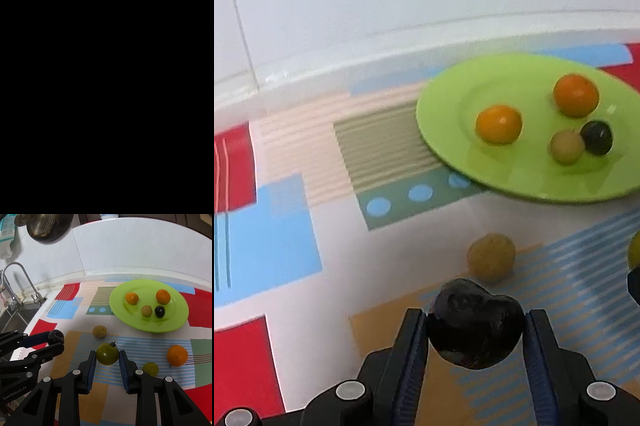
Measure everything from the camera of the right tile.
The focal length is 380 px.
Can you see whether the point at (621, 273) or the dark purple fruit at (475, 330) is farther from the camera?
the point at (621, 273)

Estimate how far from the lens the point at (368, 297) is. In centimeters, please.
approximately 21.7 cm

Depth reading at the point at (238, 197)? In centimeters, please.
approximately 28.2 cm

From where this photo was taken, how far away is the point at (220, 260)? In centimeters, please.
approximately 24.1 cm

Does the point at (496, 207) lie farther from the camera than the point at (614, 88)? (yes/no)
no

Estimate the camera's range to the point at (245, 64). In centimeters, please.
approximately 30.7 cm

